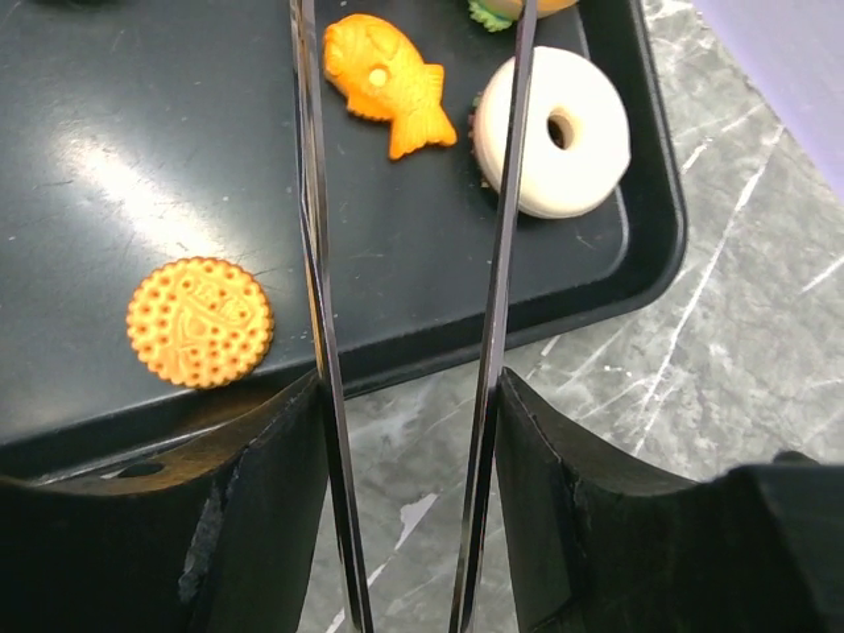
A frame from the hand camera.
1. Could you tell me how far to the left or right the white donut near 567,181 is from the fingers in centimetres?
6.0 cm right
2. how far do I still have to push forward to be even with the black tray near 148,111
Give it in centimetres.
approximately 9.6 cm
3. Question for the scene: gripper goes 6 cm ahead in its facing direction — is the white donut near 567,181 still beyond it?
yes
4. Do I correct left or right to get aligned with the orange fish-shaped pastry near 379,71?
left
5. Compared with the jaws, is the round orange biscuit near 201,315 on the left or the right?
left
6. Identify whether the black tray near 148,111 is left or right of the gripper in the image.
left
